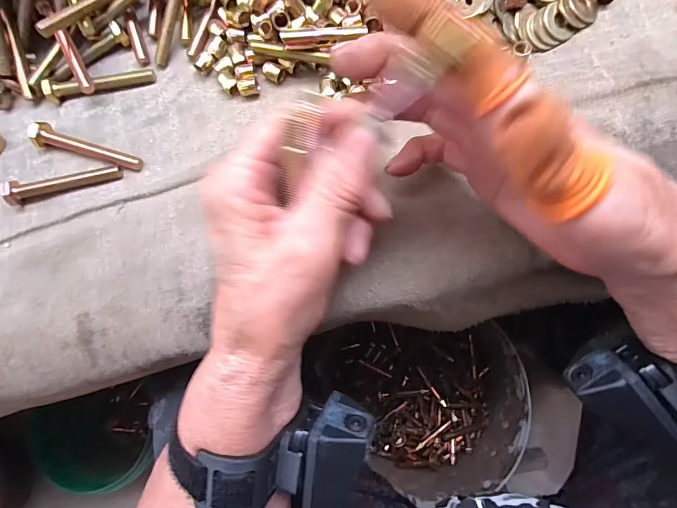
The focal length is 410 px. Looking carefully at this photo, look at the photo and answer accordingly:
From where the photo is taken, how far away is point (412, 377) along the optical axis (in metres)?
0.551

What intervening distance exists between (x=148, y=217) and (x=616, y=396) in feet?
0.863

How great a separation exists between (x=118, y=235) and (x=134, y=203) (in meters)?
0.020

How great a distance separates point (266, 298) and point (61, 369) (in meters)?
0.160

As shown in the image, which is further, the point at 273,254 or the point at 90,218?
the point at 90,218

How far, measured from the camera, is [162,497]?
205mm

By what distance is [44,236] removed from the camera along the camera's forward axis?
23.5 centimetres

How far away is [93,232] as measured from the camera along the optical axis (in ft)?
0.764

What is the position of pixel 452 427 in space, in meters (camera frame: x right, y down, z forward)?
(0.153, 0.232, 0.545)

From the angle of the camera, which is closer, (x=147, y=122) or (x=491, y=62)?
(x=491, y=62)

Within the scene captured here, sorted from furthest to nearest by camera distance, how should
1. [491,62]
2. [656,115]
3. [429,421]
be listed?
[429,421] → [656,115] → [491,62]

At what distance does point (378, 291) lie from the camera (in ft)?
0.726

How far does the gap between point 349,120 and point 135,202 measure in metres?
0.151

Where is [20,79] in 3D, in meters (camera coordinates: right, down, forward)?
(-0.193, -0.106, 0.246)

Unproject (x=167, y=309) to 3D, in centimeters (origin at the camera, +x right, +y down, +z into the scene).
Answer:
(-9.4, 3.0, 22.3)

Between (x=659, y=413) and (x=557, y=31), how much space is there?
0.207 m

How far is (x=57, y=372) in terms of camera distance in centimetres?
22.9

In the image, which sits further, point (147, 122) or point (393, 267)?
point (147, 122)

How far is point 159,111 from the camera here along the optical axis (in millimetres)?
247

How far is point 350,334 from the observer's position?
2.072ft

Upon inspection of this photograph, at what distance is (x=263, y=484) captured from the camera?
19.8 centimetres

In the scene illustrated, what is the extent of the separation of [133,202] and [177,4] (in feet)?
0.395

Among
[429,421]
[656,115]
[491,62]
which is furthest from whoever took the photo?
[429,421]
